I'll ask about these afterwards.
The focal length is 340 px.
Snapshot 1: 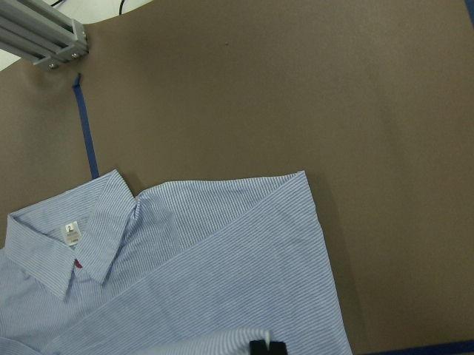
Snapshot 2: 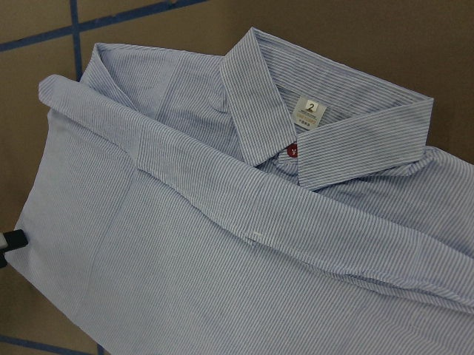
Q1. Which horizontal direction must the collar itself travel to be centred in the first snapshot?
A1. right

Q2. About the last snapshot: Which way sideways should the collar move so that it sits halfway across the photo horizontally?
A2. left

